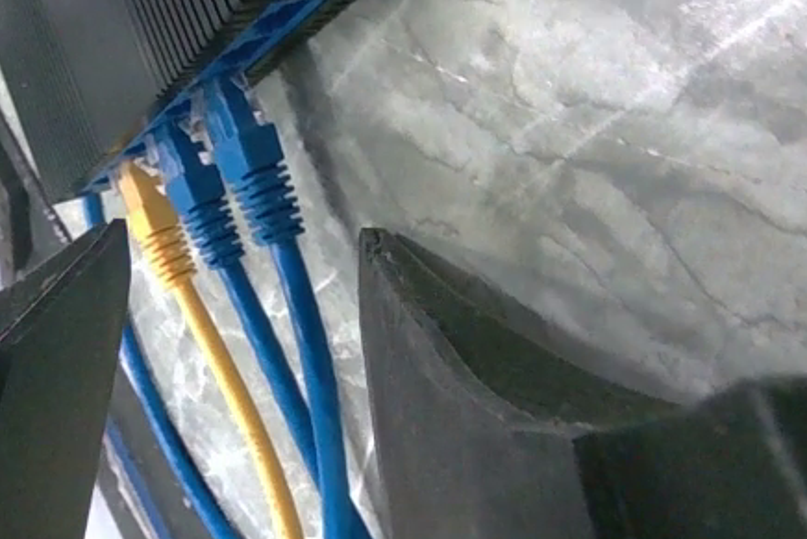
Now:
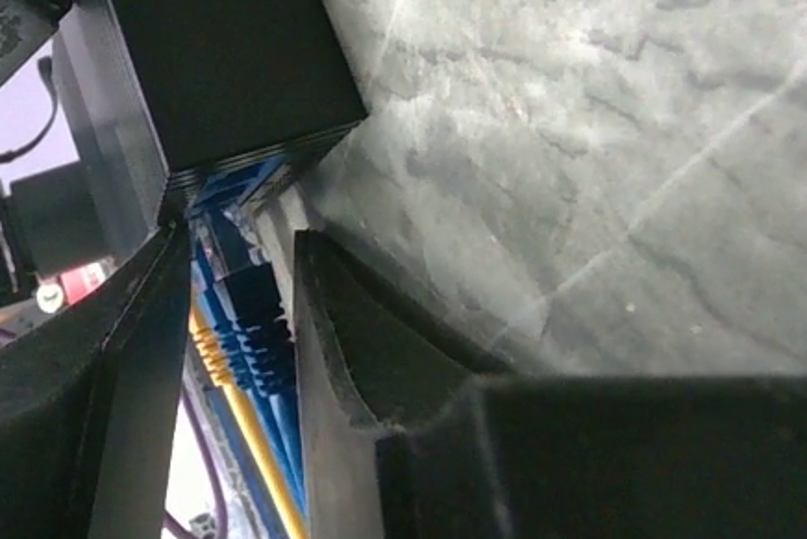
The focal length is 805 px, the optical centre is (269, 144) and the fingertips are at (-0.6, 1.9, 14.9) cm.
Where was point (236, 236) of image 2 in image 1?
[240, 98]
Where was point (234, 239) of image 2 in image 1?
[238, 101]
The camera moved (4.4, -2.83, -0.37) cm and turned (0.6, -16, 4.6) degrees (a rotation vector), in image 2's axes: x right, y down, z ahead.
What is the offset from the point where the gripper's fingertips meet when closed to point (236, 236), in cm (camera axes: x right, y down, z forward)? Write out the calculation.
Match in image 1: (240, 98)
Lens distortion: small
Corrected for the turn = (240, 98) rotated by (-0.6, 16, -4.6) degrees = (465, 99)
Disparity in x = 465 − 236 = 229 px
Pixels from centre = 465 − 269 = 196 px
Depth = (focal length × move right − pixels from centre × move ahead) / disparity = (805 × 4.4 − 196 × (-0.37)) / 229 = (3542 − (-72.52)) / 229 = 3614.52 / 229 = 15.8 cm
Right of the camera = (x − centre x) × depth / focal length = (236 − 269) × 15.8 / 805 = -0.6 cm
Down from the camera = (y − centre y) × depth / focal length = (236 − 144) × 15.8 / 805 = 1.8 cm
From the fingertips = (right, down, depth) − fingertips = (-0.6, 1.8, 15.8) − (-0.6, 1.9, 14.9) = (0.0, -0.1, 0.9) cm
Between the fingers? maybe
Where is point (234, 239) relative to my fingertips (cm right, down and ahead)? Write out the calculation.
Match in image 1: (238, 101)
Lens distortion: small
Corrected for the turn = (238, 101) rotated by (-0.6, 16, -4.6) degrees = (463, 102)
Disparity in x = 463 − 234 = 229 px
Pixels from centre = 463 − 269 = 194 px
Depth = (focal length × move right − pixels from centre × move ahead) / disparity = (805 × 4.4 − 194 × (-0.37)) / 229 = (3542 − (-71.78)) / 229 = 3613.78 / 229 = 15.8 cm
Right of the camera = (x − centre x) × depth / focal length = (234 − 269) × 15.8 / 805 = -0.7 cm
Down from the camera = (y − centre y) × depth / focal length = (239 − 144) × 15.8 / 805 = 1.9 cm
From the fingertips = (right, down, depth) − fingertips = (-0.7, 1.9, 15.8) − (-0.6, 1.9, 14.9) = (-0.1, 0.0, 0.9) cm
Between the fingers? maybe
